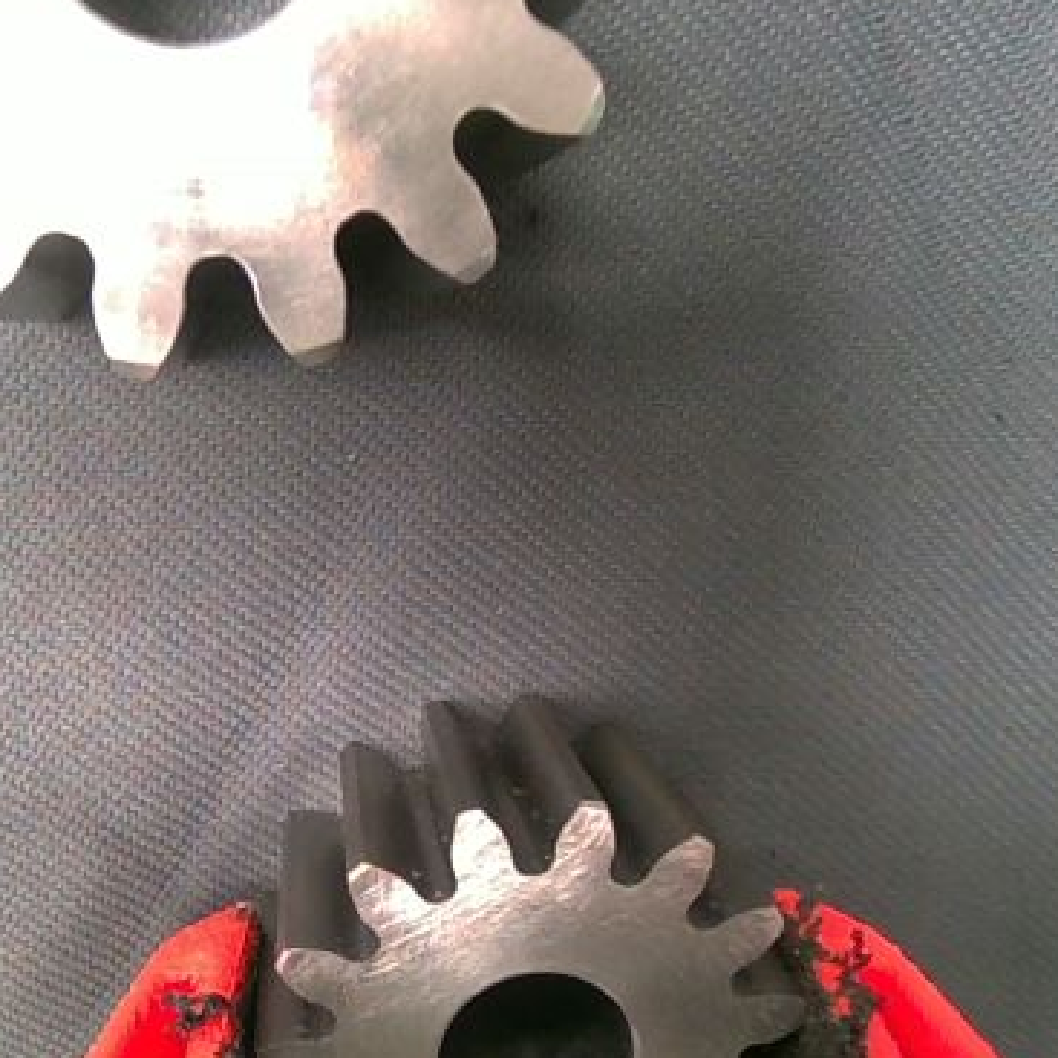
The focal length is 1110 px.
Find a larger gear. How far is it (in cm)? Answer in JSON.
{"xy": [191, 128], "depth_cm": 6.0}
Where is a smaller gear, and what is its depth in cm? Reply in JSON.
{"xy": [523, 1047], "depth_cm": 8.8}
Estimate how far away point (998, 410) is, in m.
0.100
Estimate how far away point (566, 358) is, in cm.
9.4
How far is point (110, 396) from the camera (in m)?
0.090
